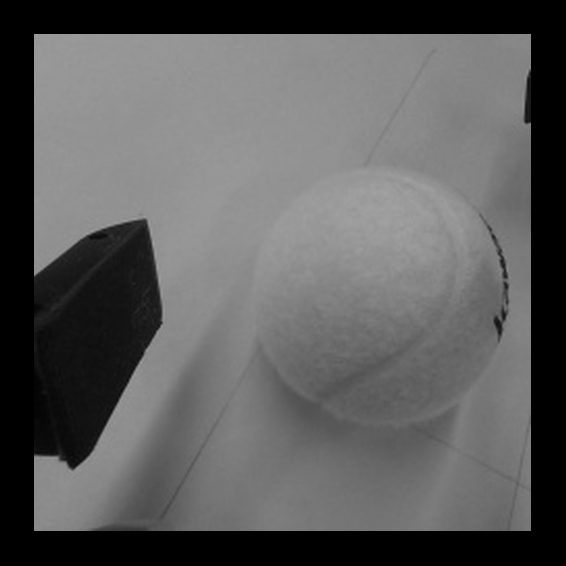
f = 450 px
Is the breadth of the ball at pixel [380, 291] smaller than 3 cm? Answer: no
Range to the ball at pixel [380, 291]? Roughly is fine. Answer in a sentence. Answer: From the viewpoint of this photo, the ball at pixel [380, 291] is 9 cm away.
